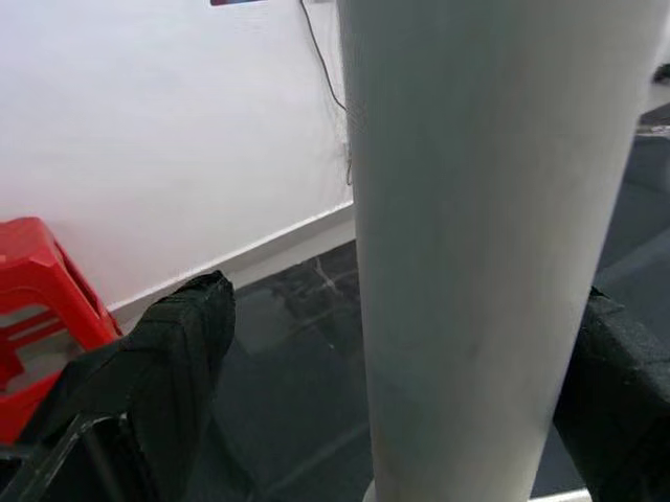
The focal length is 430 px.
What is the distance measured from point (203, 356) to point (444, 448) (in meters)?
0.045

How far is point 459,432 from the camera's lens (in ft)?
0.212

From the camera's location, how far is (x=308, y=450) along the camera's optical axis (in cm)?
20.8

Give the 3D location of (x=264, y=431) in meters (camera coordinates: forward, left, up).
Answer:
(0.219, 0.034, -0.097)

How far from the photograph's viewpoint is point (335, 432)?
0.215m

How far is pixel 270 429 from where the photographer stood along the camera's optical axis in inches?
8.64

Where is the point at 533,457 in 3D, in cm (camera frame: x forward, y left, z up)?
(7.5, -3.7, -3.8)

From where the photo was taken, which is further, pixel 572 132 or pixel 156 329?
pixel 156 329

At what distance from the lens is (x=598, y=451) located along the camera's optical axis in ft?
0.226

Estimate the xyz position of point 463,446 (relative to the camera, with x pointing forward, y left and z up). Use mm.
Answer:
(66, -21, -32)

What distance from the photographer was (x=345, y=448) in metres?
0.207

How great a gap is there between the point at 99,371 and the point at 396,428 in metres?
0.050

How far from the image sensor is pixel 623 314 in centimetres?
7.7

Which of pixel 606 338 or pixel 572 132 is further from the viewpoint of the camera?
pixel 606 338

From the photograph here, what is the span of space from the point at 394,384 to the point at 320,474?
0.517ft

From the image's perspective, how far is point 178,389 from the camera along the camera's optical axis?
2.72 inches

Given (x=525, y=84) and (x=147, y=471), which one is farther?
(x=147, y=471)

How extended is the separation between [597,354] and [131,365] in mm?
76

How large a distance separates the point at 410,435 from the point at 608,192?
47mm

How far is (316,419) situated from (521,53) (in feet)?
0.707

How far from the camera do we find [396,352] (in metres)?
0.062
